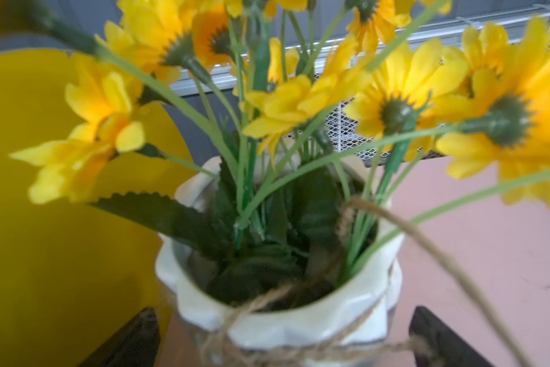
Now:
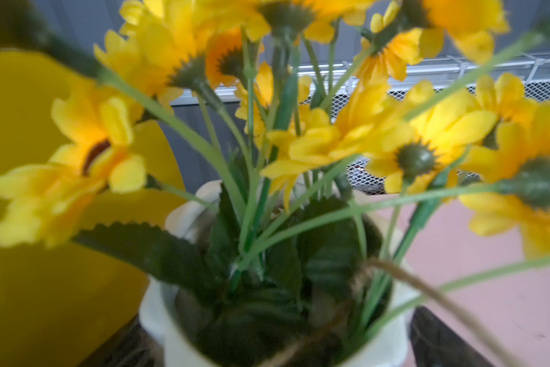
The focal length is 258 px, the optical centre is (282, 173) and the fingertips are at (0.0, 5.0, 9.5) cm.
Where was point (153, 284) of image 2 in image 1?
[166, 244]
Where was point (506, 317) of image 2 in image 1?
[512, 272]
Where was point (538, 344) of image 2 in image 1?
[544, 295]
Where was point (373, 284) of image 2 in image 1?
[356, 227]
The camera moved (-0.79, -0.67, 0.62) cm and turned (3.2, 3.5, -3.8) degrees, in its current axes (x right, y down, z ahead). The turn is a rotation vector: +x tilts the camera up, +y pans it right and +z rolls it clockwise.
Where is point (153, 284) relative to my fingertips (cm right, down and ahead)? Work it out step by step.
Match in image 1: (166, 244)
Lens distortion: small
Without the rotation = (166, 244) rotated by (-3.2, -3.5, 3.8) degrees = (139, 253)
Disparity in y = 253 - 284 = -31 px
Pixels from centre = 253 - 173 = 80 px
Depth = (focal length * move down - pixels from centre * move ahead) / disparity = (258 * (-0.67) - 80 * 0.62) / (-31) = (-172.86 - 49.6) / (-31) = -222.46 / (-31) = 7.2 cm
Right of the camera: about -3.6 cm
Down from the camera: about 2.9 cm
Offset = (right, down, depth) - fingertips = (-3.6, 2.9, 7.2) - (0.0, 5.0, 9.5) = (-3.6, -2.1, -2.3) cm
Between the fingers? no
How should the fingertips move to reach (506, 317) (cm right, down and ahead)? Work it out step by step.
Match in image 1: (512, 272)
Lens distortion: small
Without the rotation = (512, 272) rotated by (-3.2, -3.5, 3.8) degrees = (483, 298)
Disparity in x = 483 - 506 = -23 px
Pixels from centre = 483 - 282 = 201 px
Depth = (focal length * move right - pixels from centre * move ahead) / disparity = (258 * (-0.79) - 201 * 0.62) / (-23) = (-203.82 - 124.62) / (-23) = -328.44 / (-23) = 14.3 cm
Right of the camera: about 12.4 cm
Down from the camera: about 7.5 cm
Offset = (right, down, depth) - fingertips = (12.4, 7.5, 14.3) - (0.0, 5.0, 9.5) = (12.4, 2.5, 4.8) cm
Between the fingers? no
